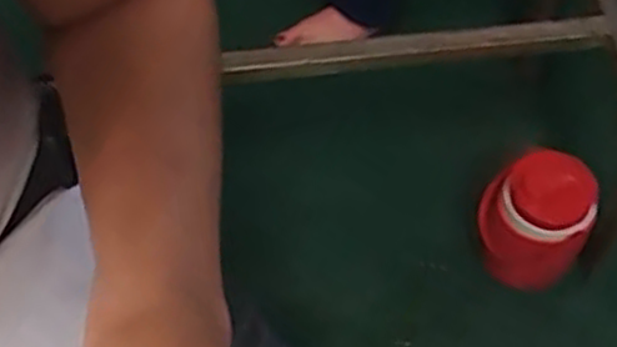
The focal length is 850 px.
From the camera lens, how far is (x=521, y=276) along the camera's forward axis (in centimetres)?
114.4

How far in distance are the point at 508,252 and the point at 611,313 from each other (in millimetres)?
282

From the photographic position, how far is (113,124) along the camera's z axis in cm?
30.7

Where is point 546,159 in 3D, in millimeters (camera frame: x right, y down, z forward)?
(303, -18, 1100)

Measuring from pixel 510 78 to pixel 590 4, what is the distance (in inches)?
7.66

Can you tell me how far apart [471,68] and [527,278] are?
0.360 meters

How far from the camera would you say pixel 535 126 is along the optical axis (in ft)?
4.273

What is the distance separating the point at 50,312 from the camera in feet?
1.208

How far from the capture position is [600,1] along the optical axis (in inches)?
43.39

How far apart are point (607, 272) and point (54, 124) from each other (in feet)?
3.621

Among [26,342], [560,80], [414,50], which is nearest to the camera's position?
[26,342]

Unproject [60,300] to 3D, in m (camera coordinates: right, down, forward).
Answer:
(-0.110, 0.056, 0.376)

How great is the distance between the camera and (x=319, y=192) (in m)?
1.414

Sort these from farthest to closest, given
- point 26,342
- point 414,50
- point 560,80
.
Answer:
1. point 560,80
2. point 414,50
3. point 26,342

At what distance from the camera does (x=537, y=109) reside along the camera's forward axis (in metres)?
1.298

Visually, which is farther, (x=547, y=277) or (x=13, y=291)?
(x=547, y=277)

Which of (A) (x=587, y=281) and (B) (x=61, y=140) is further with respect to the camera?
(A) (x=587, y=281)

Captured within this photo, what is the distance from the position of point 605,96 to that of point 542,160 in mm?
206

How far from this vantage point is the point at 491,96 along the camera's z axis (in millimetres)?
1325

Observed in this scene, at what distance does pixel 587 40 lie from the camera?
105.2cm

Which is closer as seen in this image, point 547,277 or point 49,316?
point 49,316

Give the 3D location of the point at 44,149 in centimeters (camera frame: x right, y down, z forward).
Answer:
(-11.9, -1.1, 38.3)

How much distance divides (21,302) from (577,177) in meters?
0.858
